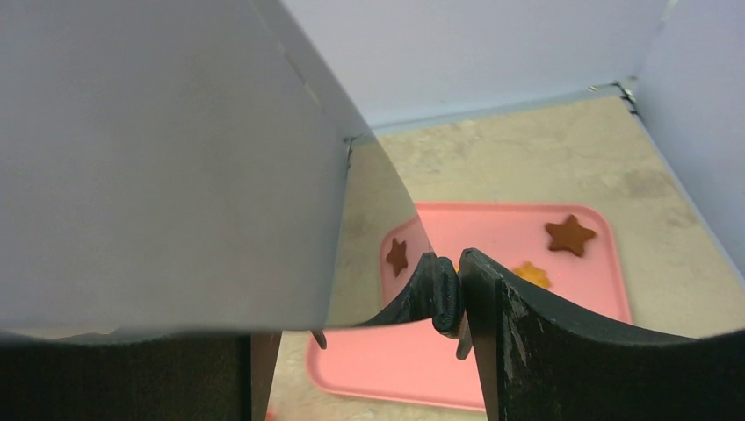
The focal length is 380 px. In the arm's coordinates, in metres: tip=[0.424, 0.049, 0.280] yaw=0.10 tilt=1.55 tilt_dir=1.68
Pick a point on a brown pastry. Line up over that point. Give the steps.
Brown pastry: pixel (570, 234)
Where the gripper would land: (434, 400)
Gap right in the image ~ 0.159 m
Gap up in the image ~ 0.153 m
Image right, in the arm's axes = (cos(yaw), sin(yaw)) = (cos(0.10), sin(0.10)) = (0.995, 0.100)
Image up, in the arm's axes = (-sin(yaw), cos(yaw)) = (-0.100, 0.995)
Move = gap right * image right + gap up * image up = 0.159 * (0.995, 0.100) + 0.153 * (-0.100, 0.995) = (0.143, 0.168) m
Target = tip + move = (0.424, 0.049) + (0.143, 0.168) = (0.567, 0.217) m
Length of the move = sqrt(0.143**2 + 0.168**2) = 0.221 m
Lined up already (within 0.02 m)? 0.221 >= 0.02, so no
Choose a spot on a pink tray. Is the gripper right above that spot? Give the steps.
Pink tray: pixel (376, 363)
Where the gripper would land: (434, 400)
Gap right in the image ~ -0.053 m
Gap up in the image ~ 0.034 m
Image right, in the arm's axes = (cos(yaw), sin(yaw)) = (cos(0.10), sin(0.10)) = (0.995, 0.100)
Image up, in the arm's axes = (-sin(yaw), cos(yaw)) = (-0.100, 0.995)
Move = gap right * image right + gap up * image up = -0.053 * (0.995, 0.100) + 0.034 * (-0.100, 0.995) = (-0.056, 0.029) m
Target = tip + move = (0.424, 0.049) + (-0.056, 0.029) = (0.368, 0.078) m
Length of the move = sqrt((-0.056)**2 + 0.029**2) = 0.063 m
Lined up (within 0.02 m)? 0.063 >= 0.02, so no
